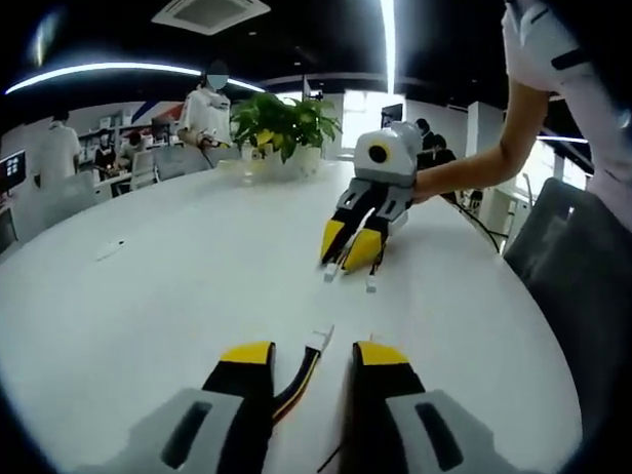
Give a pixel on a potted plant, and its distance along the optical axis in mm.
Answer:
(275,126), 590 mm

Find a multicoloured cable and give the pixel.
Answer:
[294,386]

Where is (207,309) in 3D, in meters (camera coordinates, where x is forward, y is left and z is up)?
(0.154, 0.089, -0.059)

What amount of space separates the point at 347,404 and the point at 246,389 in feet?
0.200

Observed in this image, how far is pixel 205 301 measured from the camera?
16.3 cm

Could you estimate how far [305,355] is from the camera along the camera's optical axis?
12.1cm

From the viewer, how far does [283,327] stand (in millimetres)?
145

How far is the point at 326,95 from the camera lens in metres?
4.898

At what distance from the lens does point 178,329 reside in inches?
5.05

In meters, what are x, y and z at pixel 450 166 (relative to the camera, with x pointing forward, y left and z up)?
(0.292, -0.222, 0.117)

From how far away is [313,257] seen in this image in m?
0.245

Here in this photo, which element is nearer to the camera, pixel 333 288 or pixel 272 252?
pixel 333 288

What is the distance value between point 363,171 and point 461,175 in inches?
7.20

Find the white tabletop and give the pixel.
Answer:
(145,295)

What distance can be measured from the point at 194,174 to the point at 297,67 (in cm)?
477.7

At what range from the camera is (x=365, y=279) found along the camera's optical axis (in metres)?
0.205

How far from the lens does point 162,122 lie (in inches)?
119.09

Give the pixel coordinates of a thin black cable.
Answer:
[334, 455]

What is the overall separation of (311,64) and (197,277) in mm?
5416

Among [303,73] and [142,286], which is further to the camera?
[303,73]

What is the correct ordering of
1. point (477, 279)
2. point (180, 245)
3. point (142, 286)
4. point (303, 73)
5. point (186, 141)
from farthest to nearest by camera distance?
point (303, 73) → point (186, 141) → point (180, 245) → point (477, 279) → point (142, 286)
